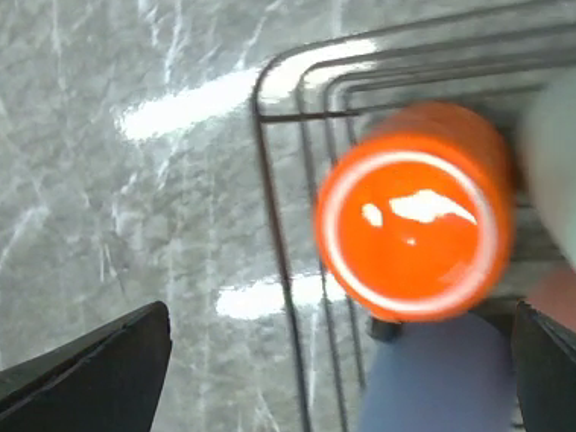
Assuming the blue cup does not move, does the gripper need to slide leftward to line up with it?
=> No.
To line up with the orange mug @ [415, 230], should the gripper slide right or left?
=> Right.
Hey, in this wrist-cam shot, is the orange mug down or up from the blue cup?
=> Up.
